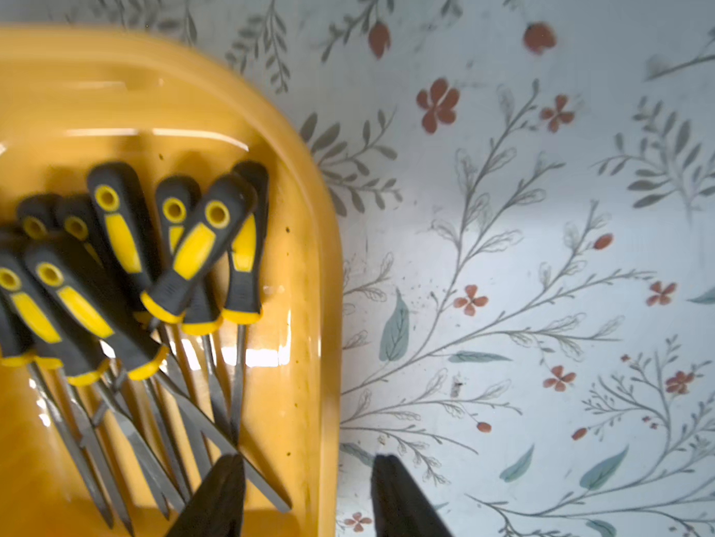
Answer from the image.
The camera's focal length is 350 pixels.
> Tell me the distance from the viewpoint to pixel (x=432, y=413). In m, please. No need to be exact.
roughly 0.19 m
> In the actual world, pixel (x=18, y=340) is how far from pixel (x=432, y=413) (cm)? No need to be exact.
roughly 20 cm
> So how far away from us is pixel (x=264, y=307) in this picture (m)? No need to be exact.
roughly 0.15 m
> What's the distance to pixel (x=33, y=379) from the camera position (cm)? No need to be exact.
roughly 15 cm
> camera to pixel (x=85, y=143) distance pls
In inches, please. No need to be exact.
roughly 5 in
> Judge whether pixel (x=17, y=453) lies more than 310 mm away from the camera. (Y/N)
N
